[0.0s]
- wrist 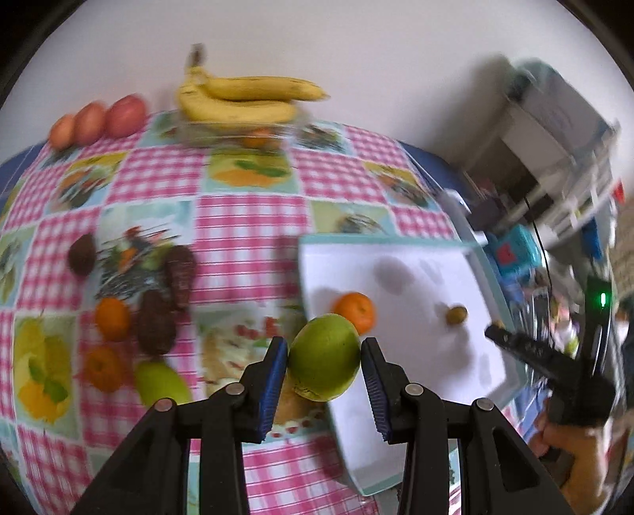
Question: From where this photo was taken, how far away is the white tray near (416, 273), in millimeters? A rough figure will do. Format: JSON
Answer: {"answer_mm": 276}

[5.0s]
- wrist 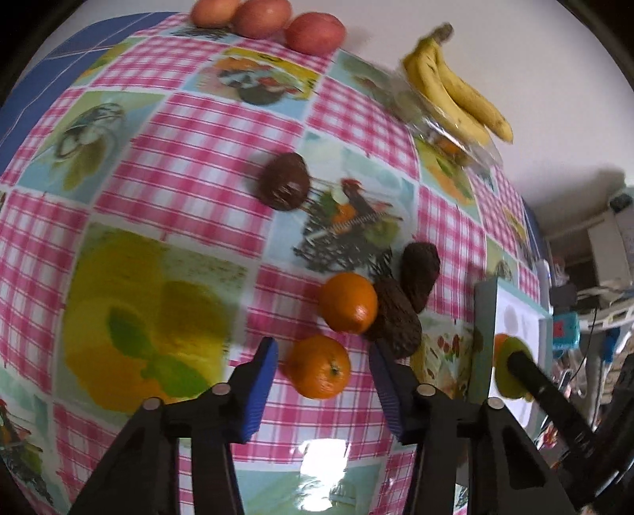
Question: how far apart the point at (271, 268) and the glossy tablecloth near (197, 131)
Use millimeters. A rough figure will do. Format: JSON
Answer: {"answer_mm": 118}

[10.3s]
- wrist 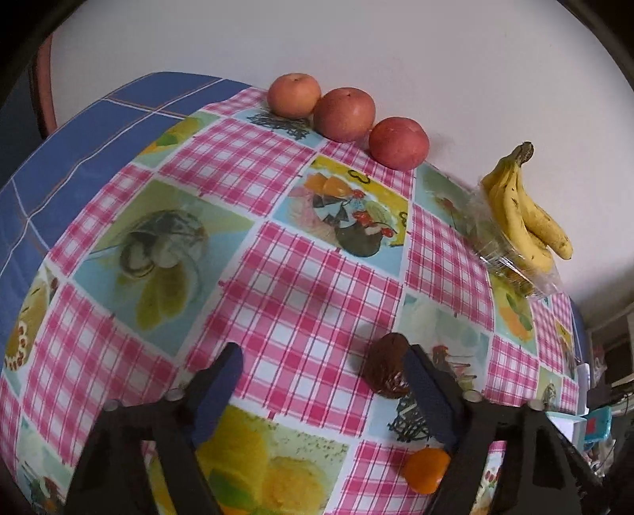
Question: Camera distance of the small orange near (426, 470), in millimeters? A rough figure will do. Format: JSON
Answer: {"answer_mm": 105}

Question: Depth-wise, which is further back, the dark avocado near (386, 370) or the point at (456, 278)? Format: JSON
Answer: {"answer": "point at (456, 278)"}

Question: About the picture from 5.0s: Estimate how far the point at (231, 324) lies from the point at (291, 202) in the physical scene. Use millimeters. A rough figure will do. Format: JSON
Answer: {"answer_mm": 77}

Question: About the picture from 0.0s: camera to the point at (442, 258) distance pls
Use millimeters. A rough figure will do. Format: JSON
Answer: {"answer_mm": 308}

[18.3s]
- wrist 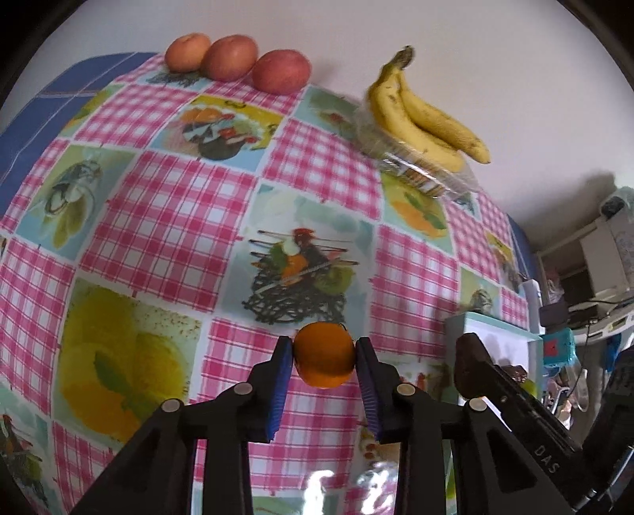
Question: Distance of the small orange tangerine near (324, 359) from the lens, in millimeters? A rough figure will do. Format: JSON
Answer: {"answer_mm": 107}

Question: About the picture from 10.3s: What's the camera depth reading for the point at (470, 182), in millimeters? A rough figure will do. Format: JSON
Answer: {"answer_mm": 325}

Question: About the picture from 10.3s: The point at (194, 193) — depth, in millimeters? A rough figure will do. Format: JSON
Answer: {"answer_mm": 172}

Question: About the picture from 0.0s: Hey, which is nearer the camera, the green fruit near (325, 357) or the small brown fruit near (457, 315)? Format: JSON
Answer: {"answer": "green fruit"}

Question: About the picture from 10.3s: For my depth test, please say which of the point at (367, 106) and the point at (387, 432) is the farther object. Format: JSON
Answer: {"answer": "point at (367, 106)"}

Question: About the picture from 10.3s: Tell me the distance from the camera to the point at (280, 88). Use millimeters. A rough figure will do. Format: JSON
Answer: {"answer_mm": 228}

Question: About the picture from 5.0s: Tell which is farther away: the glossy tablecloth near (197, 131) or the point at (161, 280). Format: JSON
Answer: {"answer": "glossy tablecloth near (197, 131)"}

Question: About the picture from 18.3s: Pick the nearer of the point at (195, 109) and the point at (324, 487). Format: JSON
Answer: {"answer": "point at (324, 487)"}

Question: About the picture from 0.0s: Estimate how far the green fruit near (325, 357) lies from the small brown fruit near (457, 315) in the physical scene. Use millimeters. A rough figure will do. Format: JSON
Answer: {"answer_mm": 205}

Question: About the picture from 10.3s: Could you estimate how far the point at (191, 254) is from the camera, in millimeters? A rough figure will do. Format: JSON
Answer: {"answer_mm": 152}

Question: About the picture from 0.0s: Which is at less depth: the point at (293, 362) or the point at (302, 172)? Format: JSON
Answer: {"answer": "point at (293, 362)"}

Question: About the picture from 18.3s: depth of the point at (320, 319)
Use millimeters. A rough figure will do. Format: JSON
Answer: {"answer_mm": 184}

